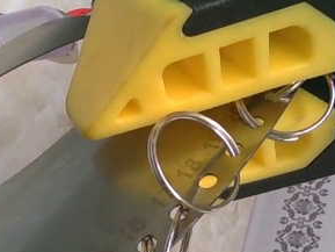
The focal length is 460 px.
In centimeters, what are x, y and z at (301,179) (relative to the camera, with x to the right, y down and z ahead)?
(3.8, 1.5, 12.9)

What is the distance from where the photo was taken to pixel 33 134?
363 millimetres

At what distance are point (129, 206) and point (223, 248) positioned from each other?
1.928 ft

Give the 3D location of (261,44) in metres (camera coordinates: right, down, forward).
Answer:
(0.020, -0.017, 0.098)

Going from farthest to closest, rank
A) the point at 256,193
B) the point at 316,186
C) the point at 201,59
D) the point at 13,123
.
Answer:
the point at 316,186, the point at 13,123, the point at 256,193, the point at 201,59

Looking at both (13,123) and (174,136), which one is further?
(13,123)

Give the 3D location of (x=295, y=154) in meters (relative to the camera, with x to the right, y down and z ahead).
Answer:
(0.034, 0.008, 0.123)

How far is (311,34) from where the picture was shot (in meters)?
0.10

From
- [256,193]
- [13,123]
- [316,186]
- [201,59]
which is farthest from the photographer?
[316,186]

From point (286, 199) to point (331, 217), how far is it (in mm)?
82

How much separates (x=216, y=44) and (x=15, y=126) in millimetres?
284

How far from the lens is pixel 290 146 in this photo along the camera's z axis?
0.407ft

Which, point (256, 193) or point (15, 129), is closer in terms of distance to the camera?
point (256, 193)

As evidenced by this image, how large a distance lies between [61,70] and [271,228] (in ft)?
1.69

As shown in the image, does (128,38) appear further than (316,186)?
No

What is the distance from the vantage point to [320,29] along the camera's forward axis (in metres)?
0.10

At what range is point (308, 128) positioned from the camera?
113 mm

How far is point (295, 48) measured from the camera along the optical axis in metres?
0.10

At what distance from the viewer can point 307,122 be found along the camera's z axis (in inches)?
4.57

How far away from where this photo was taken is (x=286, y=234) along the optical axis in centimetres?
75.7

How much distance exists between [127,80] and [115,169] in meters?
0.03

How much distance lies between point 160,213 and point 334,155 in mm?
52

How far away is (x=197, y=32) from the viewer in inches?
3.65
